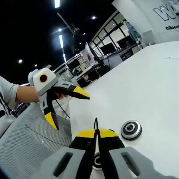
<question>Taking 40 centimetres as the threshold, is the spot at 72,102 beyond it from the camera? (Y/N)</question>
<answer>Y</answer>
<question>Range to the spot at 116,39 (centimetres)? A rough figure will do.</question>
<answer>Estimated at 318 centimetres.</answer>
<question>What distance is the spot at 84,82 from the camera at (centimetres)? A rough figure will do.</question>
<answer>That's 348 centimetres.</answer>
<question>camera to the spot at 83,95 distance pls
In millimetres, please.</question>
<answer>That's 189 millimetres.</answer>
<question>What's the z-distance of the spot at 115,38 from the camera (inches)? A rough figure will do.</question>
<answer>Its depth is about 127 inches.</answer>
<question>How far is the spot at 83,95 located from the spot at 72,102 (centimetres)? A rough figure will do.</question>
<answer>It comes to 37 centimetres.</answer>
